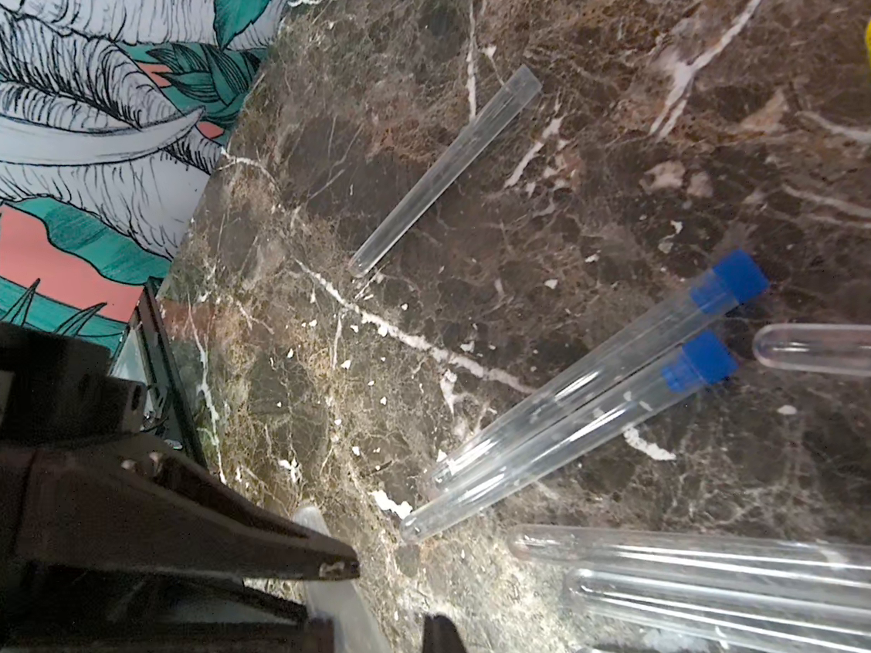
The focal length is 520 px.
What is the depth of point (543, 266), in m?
0.244
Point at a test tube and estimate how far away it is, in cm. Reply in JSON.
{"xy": [513, 96], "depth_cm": 27.0}
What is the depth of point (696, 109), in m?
0.210
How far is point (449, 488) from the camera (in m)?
0.248
